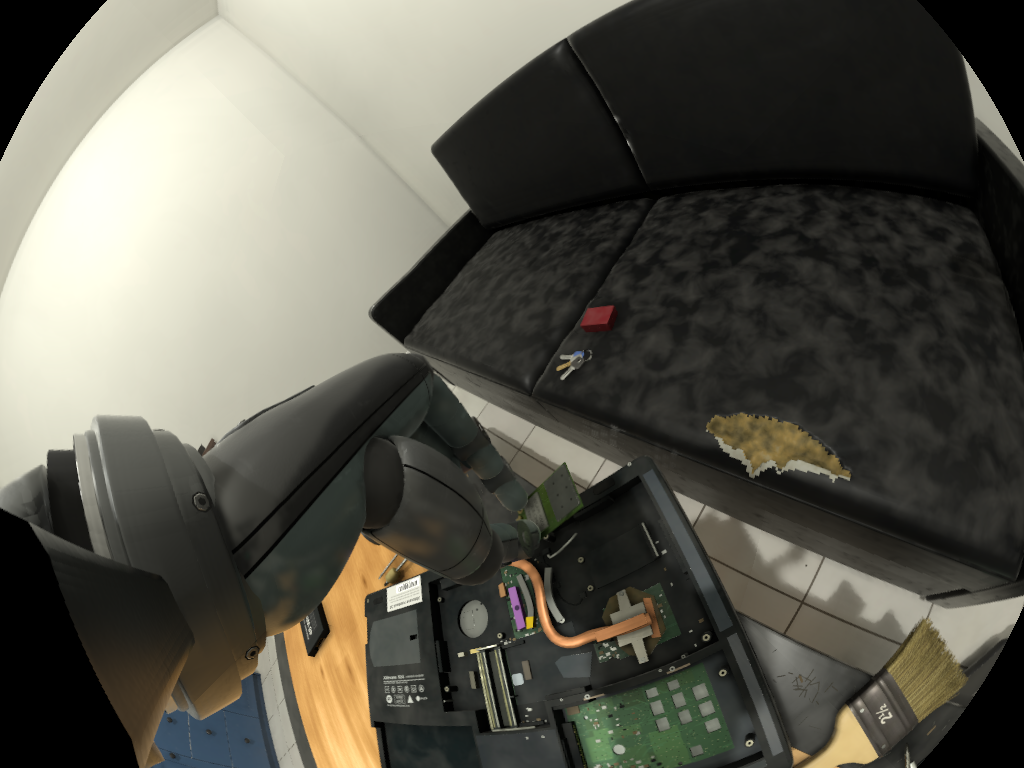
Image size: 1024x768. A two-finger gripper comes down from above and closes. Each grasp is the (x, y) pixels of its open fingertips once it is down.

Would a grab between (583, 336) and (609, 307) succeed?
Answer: Yes

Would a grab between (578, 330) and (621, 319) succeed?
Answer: Yes

